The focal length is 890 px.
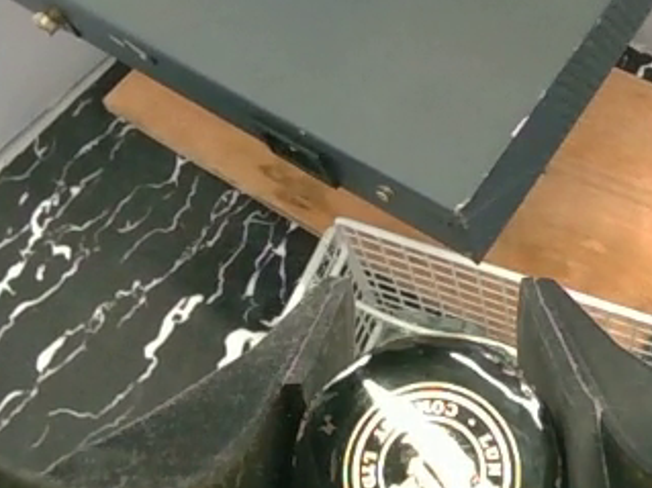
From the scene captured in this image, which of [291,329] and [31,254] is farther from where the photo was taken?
[31,254]

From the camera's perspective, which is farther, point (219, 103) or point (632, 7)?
point (219, 103)

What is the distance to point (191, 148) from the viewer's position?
66.7 cm

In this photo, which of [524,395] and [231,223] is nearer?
[524,395]

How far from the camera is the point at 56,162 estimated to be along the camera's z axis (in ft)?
2.292

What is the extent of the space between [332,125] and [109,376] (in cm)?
37.2

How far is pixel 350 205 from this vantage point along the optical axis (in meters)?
0.607

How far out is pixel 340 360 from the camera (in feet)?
0.407

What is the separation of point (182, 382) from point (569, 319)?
495 millimetres

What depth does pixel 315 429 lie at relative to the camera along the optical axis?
96 mm

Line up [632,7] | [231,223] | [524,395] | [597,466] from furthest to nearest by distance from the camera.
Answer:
1. [231,223]
2. [632,7]
3. [524,395]
4. [597,466]

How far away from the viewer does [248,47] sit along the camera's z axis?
0.302m

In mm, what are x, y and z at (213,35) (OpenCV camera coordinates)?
(-38, -72, 308)

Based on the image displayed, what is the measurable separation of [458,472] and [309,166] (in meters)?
0.222

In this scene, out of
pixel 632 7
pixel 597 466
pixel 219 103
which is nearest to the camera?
pixel 597 466

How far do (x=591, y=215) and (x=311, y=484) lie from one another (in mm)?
504

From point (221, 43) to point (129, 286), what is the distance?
35.4 centimetres

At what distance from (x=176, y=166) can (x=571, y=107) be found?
1.404 feet

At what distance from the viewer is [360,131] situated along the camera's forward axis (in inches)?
10.87

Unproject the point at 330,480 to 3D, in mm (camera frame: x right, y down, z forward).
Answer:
(1, 24, 94)

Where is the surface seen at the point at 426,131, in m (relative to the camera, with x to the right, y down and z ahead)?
(0.031, -0.035, 0.270)

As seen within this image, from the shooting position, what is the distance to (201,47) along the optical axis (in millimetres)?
308

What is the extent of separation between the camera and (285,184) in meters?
0.631
